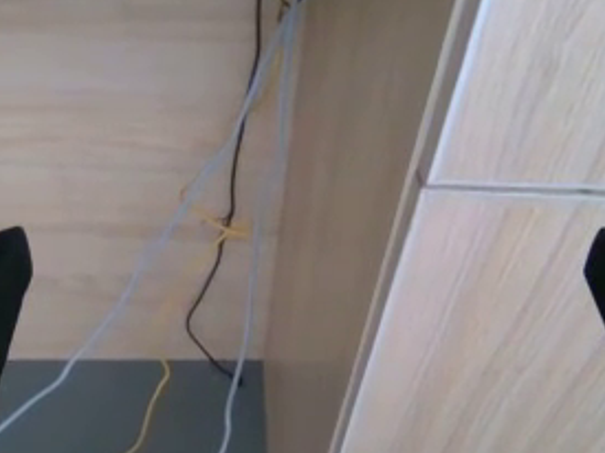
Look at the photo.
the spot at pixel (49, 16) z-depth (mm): 839
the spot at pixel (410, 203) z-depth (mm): 420
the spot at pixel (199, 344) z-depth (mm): 1219
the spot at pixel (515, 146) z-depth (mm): 386
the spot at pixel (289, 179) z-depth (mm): 901
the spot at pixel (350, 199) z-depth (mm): 556
